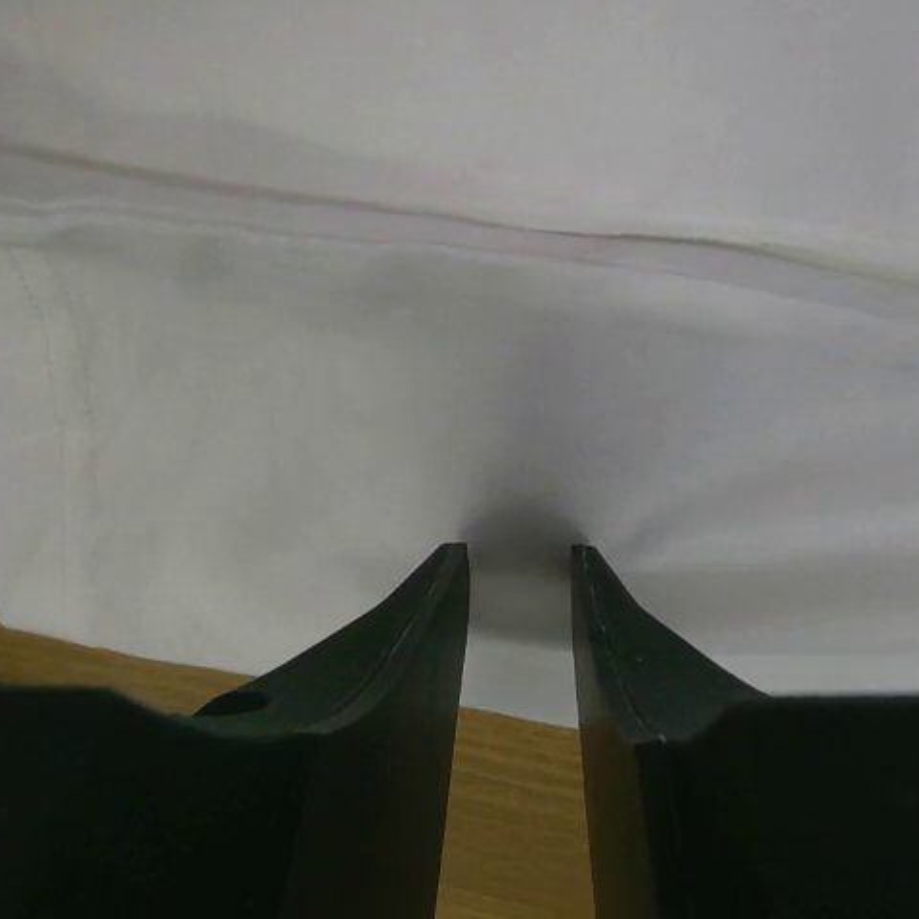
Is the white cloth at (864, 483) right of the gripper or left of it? Right, I think.
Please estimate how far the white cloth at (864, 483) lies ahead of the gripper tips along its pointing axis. About 6 mm along the axis.
